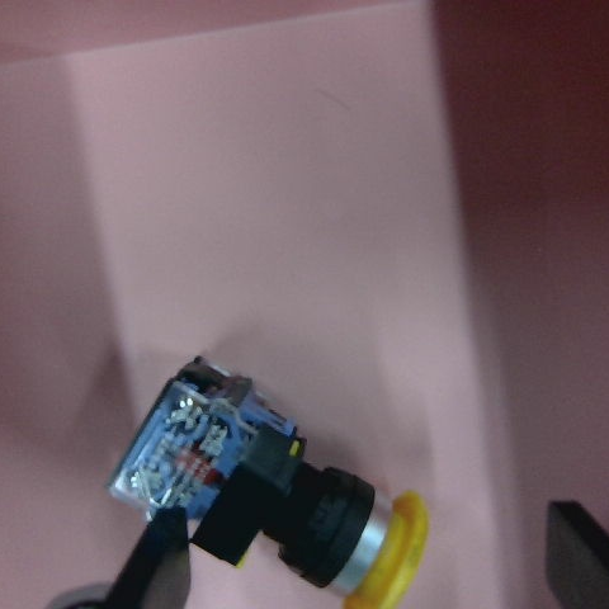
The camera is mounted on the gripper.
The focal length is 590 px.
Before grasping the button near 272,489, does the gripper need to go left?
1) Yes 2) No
1
